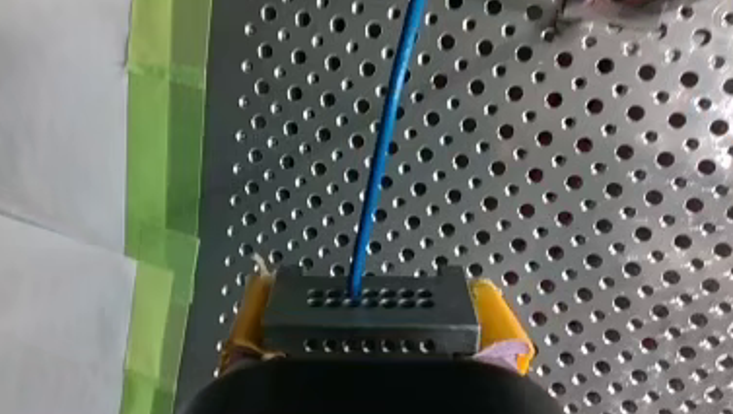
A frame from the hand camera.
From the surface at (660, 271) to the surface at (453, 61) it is 6.2 inches.
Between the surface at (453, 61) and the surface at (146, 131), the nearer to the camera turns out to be the surface at (453, 61).
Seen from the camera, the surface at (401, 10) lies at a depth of 12.2 inches.
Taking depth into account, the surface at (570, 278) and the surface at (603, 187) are 2.1 inches apart.
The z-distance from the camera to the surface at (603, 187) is 12.2 inches.
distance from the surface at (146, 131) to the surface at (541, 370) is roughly 11.0 inches
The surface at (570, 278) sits 12.9 inches from the camera.
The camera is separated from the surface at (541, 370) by 13.6 inches.
